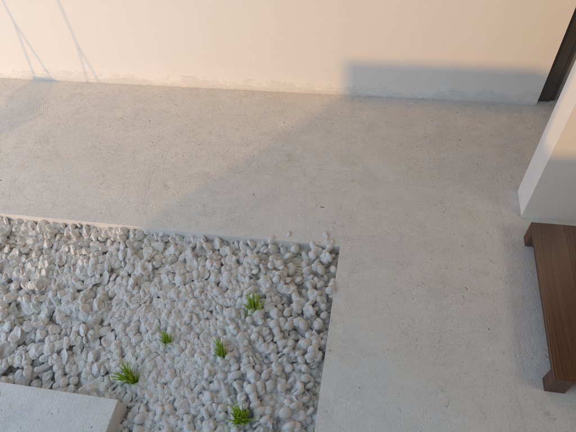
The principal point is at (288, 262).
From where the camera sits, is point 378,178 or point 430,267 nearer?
point 430,267

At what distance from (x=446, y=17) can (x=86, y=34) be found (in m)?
1.93

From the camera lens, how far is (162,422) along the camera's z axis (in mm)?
1790

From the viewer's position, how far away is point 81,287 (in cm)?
218

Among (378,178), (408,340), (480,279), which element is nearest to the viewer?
(408,340)

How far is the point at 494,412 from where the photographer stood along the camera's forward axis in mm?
1724

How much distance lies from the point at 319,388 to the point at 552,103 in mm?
2020

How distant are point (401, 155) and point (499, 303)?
92 centimetres

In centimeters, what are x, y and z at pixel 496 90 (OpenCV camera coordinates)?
(111, -91, 264)

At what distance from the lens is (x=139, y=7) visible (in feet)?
8.53

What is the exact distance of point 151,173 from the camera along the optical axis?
2.54 meters

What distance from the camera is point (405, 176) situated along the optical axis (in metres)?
2.42

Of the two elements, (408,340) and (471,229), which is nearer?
(408,340)

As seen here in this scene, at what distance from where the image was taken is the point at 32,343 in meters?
2.01

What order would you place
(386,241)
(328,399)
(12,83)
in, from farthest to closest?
(12,83) → (386,241) → (328,399)

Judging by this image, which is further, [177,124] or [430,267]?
[177,124]

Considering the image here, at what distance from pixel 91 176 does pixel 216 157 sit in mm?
647

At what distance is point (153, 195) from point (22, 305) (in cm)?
77

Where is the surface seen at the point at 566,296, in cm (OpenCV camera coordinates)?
(104, 13, 186)

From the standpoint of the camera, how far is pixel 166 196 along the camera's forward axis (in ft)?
8.00

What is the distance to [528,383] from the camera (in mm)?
1774

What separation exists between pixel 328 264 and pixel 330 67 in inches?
46.2

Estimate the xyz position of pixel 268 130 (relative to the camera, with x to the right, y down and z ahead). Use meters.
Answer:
(-0.10, -0.72, 2.68)
